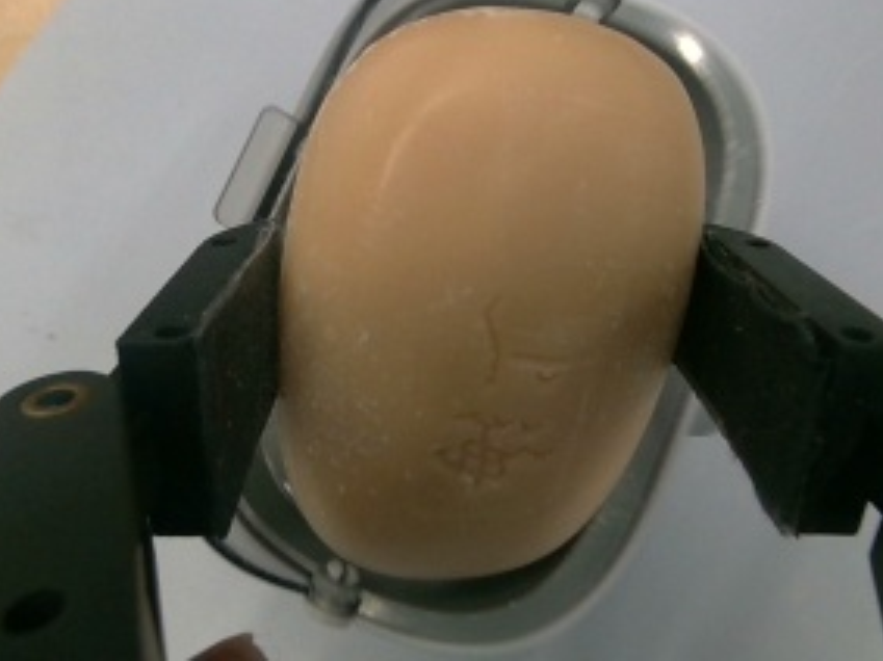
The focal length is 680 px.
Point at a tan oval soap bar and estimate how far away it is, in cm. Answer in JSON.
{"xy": [497, 213], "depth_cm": 8.2}
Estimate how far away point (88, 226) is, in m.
0.183
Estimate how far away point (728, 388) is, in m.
0.091
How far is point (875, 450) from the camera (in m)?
0.074
